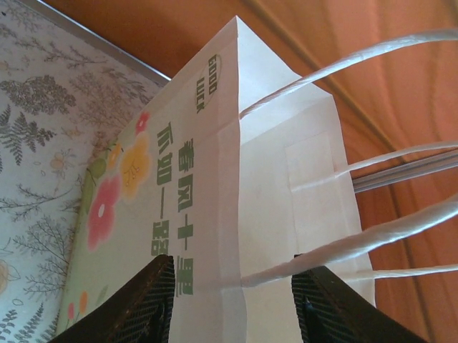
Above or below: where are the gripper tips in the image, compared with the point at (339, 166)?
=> Below.
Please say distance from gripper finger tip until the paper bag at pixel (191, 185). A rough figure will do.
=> About 0.06 metres.
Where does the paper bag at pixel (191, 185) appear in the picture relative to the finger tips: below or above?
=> Above.
